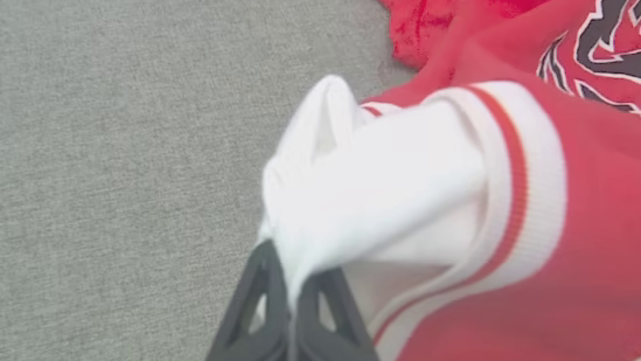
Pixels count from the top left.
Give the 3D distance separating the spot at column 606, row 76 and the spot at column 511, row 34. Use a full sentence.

In the real scene, the spot at column 606, row 76 and the spot at column 511, row 34 are separated by 5.1 cm, point to point.

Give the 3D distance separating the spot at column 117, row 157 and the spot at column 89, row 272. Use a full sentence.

In the real scene, the spot at column 117, row 157 and the spot at column 89, row 272 are separated by 5.8 cm, point to point.

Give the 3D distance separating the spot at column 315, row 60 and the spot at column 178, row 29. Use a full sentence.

In the real scene, the spot at column 315, row 60 and the spot at column 178, row 29 are separated by 7.8 cm, point to point.

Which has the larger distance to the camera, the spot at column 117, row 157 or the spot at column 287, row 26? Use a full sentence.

Between the spot at column 117, row 157 and the spot at column 287, row 26, the one lying at greater depth is the spot at column 287, row 26.

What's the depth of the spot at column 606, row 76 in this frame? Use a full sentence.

The depth of the spot at column 606, row 76 is 27.3 cm.

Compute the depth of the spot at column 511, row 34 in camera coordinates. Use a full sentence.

The z-distance from the camera to the spot at column 511, row 34 is 26.7 cm.

